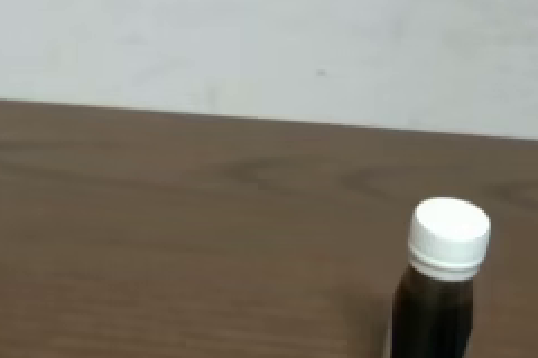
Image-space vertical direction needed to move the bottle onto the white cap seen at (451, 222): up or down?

Up

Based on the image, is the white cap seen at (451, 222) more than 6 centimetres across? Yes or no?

No

